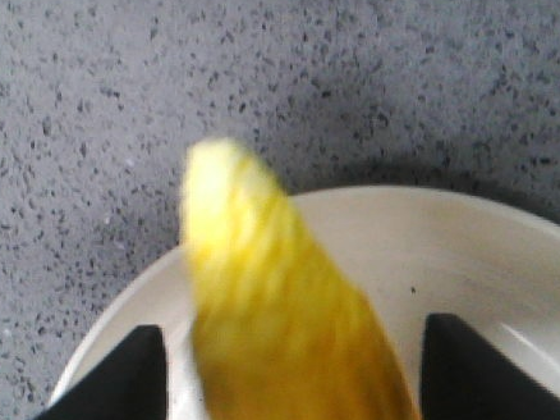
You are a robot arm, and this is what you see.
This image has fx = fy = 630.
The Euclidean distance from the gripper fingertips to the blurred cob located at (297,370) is 16 millimeters.
